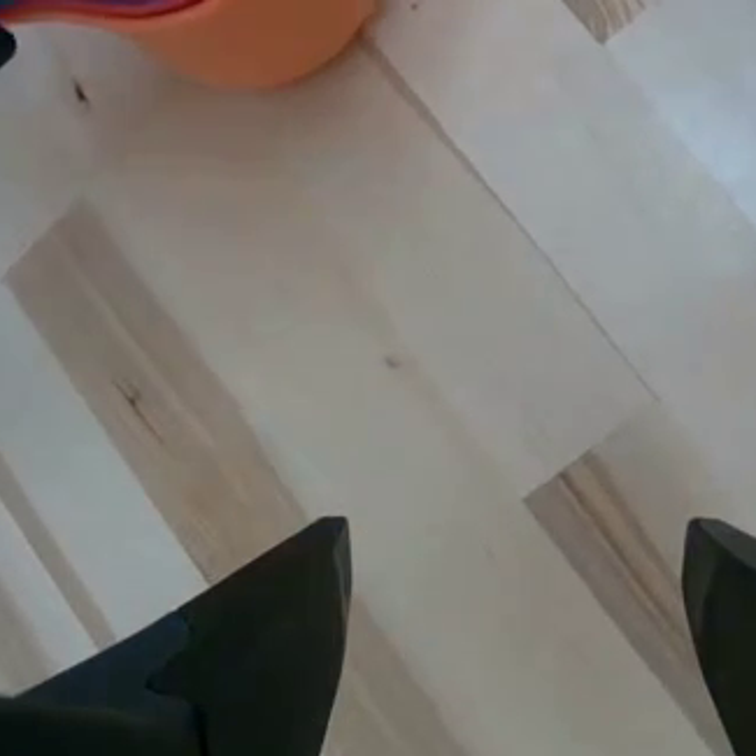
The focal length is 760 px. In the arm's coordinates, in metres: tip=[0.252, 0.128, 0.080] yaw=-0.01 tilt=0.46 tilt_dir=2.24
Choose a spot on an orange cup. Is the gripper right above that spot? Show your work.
Orange cup: pixel (247, 45)
Where the gripper would land: (597, 495)
Error right in the image: about -0.079 m
Error up in the image: about 0.109 m
Image right, in the arm's axes = (cos(yaw), sin(yaw)) = (cos(-0.01), sin(-0.01)) = (1.000, -0.010)
Image up, in the arm's axes = (-sin(yaw), cos(yaw)) = (0.010, 1.000)
Move = error right * image right + error up * image up = -0.079 * (1.000, -0.010) + 0.109 * (0.010, 1.000) = (-0.078, 0.110) m
Goal = tip + move = (0.252, 0.128) + (-0.078, 0.110) = (0.174, 0.238) m
Length of the move = sqrt((-0.078)^2 + 0.110^2) = 0.135 m
Lined up (within 0.02 m)? 0.135 >= 0.02, so no
